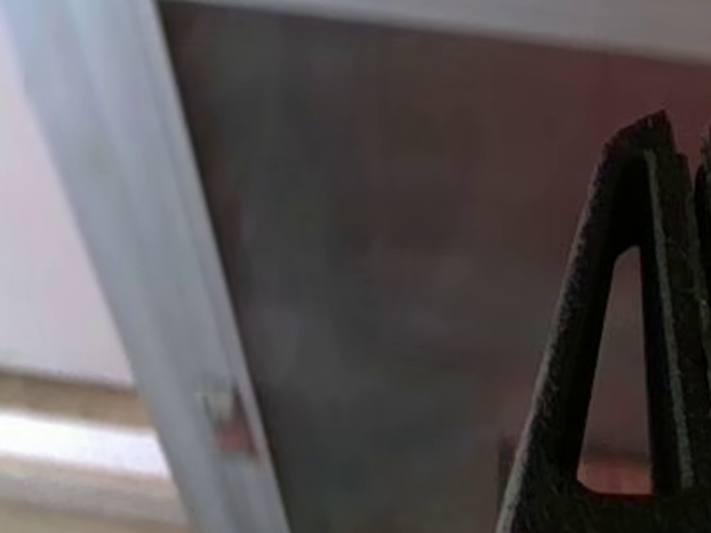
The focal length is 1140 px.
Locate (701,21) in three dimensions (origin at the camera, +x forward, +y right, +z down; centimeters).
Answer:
(41.7, 13.2, -9.4)

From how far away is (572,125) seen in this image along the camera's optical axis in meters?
0.481

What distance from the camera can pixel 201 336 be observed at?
67.4 centimetres

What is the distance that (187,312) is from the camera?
2.157ft

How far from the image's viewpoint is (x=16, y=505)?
1.361m

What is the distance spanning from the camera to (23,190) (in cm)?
98.1

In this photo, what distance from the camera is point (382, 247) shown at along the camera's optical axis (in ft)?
1.897

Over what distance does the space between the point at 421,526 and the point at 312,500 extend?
0.077m

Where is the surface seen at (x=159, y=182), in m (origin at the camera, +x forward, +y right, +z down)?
(0.576, -0.090, -0.042)

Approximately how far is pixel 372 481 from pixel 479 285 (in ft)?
0.783

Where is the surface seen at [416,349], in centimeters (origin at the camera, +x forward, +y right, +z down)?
(64.3, 3.6, 4.5)

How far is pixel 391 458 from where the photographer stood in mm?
744

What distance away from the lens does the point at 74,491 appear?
131.6cm

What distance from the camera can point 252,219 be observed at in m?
0.585
